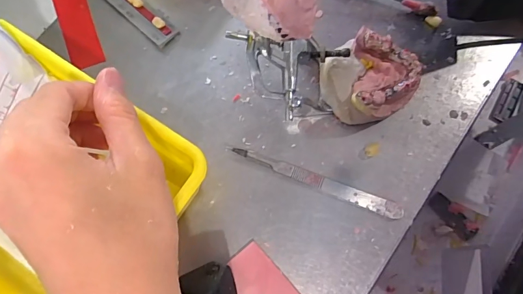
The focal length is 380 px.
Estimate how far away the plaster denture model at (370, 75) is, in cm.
28.2
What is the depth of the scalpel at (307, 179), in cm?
27.7
